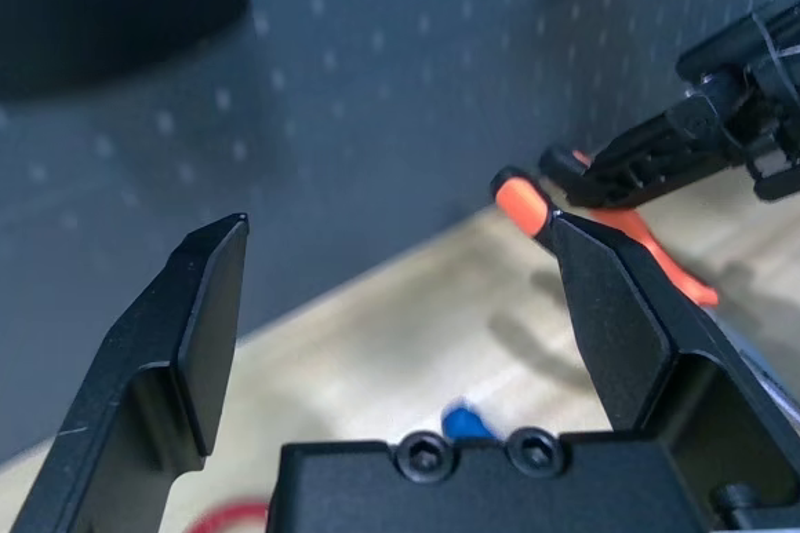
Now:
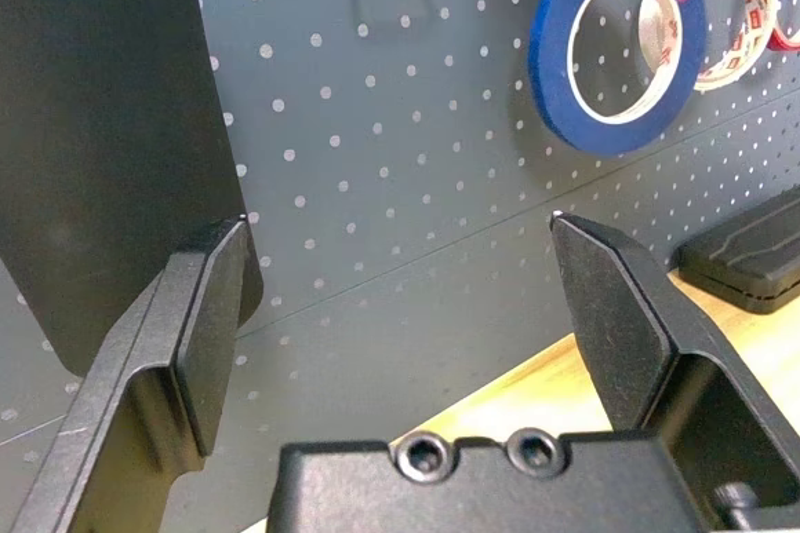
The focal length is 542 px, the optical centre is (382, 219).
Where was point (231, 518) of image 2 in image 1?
[246, 333]
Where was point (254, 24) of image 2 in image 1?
out of view
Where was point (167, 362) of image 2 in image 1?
on the gripper
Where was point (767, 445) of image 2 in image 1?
on the gripper
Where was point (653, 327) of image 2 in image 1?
on the gripper
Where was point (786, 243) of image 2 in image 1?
out of view
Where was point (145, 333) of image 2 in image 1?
on the gripper
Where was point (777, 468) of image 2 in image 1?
on the gripper
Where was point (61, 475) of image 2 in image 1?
on the gripper
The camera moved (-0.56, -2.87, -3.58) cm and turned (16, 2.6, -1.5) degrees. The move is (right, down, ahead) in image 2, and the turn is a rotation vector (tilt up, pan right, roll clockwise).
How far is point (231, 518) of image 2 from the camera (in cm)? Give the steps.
Same point in image 1: (246, 333)
Lens distortion: small
Without the rotation = (246, 333) rotated by (-16, -2.6, 1.5) degrees = (198, 504)
Shift in x = 198 - 231 = -33 px
Pixels from centre = 198 - 382 = -184 px
Depth = (focal length * move right - pixels from centre * move ahead) / shift = (542 * (-0.56) - (-184) * (-3.58)) / (-33) = (-303.52 - 658.72) / (-33) = -962.24 / (-33) = 29.2 cm
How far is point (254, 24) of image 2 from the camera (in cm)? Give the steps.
Same point in image 1: out of view, so can't triangulate
Depth ≈ 21.2 cm
